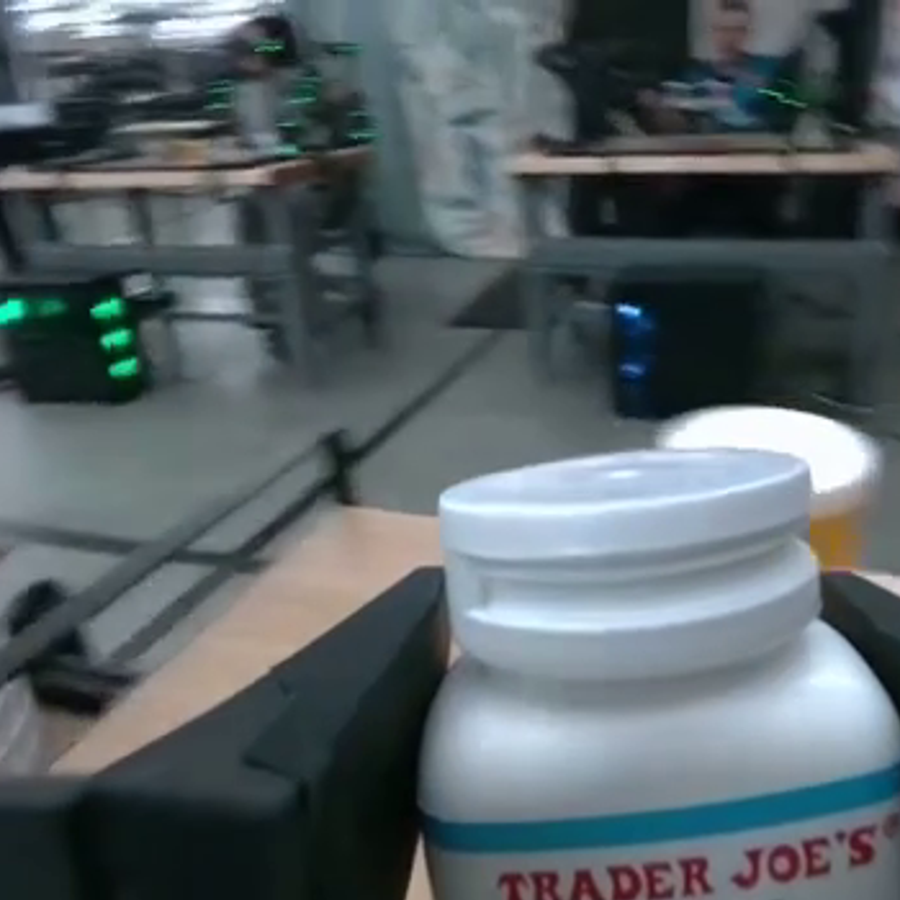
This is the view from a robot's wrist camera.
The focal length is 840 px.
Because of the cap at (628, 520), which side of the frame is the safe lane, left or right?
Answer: left
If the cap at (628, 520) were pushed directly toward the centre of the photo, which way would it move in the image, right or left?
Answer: left
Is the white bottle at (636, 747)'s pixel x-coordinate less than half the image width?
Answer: no
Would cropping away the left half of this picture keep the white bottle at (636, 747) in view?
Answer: yes
